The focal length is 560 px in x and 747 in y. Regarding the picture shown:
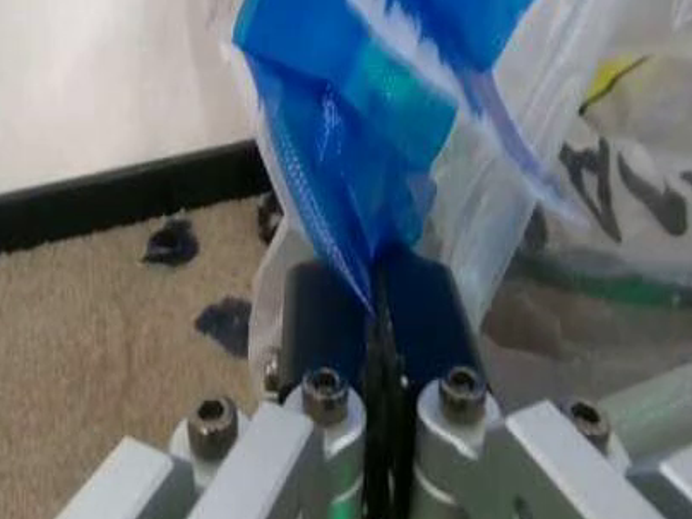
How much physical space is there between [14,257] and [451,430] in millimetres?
571

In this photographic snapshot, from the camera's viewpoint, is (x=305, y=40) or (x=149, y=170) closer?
(x=305, y=40)

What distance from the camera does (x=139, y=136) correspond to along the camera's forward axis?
534mm

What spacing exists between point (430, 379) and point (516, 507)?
2.1 centimetres

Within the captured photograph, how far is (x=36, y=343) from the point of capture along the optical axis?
47.3 cm

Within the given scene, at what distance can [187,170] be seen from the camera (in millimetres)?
566

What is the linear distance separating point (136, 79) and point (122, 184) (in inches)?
3.38

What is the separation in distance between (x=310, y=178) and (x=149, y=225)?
50.9cm

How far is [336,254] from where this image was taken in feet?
0.344

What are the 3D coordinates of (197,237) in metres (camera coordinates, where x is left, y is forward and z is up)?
(0.153, 0.562, 0.017)

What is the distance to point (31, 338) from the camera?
1.561 feet

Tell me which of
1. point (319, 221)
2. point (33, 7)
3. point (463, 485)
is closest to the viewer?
point (463, 485)

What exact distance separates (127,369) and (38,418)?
73 millimetres

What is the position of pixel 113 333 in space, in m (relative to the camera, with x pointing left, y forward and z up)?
(0.208, 0.484, -0.050)

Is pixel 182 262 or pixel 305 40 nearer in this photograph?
pixel 305 40

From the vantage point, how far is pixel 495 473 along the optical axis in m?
0.074

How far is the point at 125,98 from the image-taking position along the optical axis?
51.0 centimetres

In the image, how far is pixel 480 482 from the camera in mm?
77

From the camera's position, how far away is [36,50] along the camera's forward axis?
462mm

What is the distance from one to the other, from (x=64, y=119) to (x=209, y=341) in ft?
0.684

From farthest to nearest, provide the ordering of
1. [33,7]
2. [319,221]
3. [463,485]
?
[33,7] > [319,221] > [463,485]

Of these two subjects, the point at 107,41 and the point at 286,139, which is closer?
the point at 286,139

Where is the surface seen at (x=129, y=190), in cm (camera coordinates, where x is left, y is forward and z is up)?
(22.1, 55.2, 5.2)
